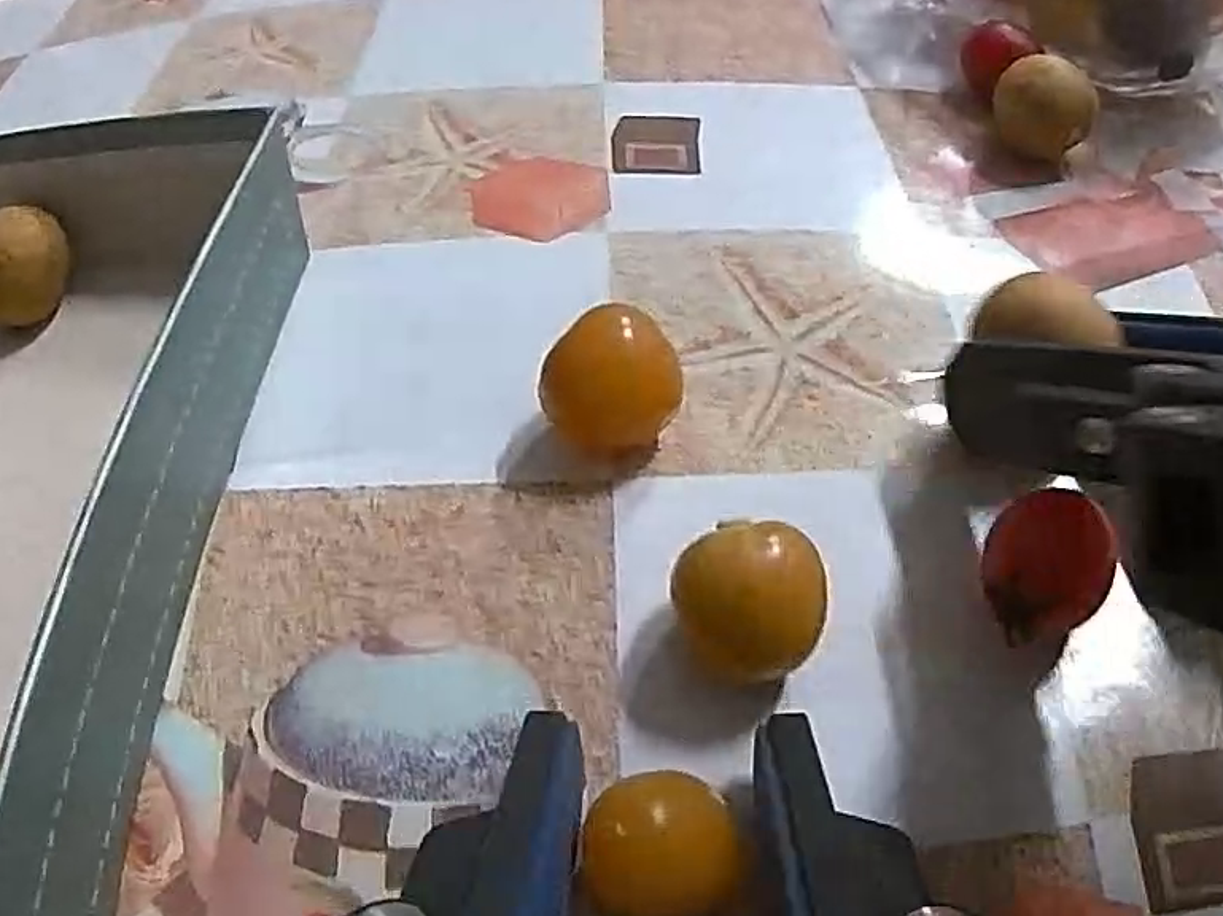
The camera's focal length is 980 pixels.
Suppose the image is mirrored top-to-bottom; is the orange fruit at (609, 385) then positioned higher in it than the yellow-orange tomato at (662, 851)? Answer: No
If y grows downward from the top of the photo, does the orange fruit at (609, 385) have a bigger y than the yellow-orange tomato at (662, 851)? Answer: No
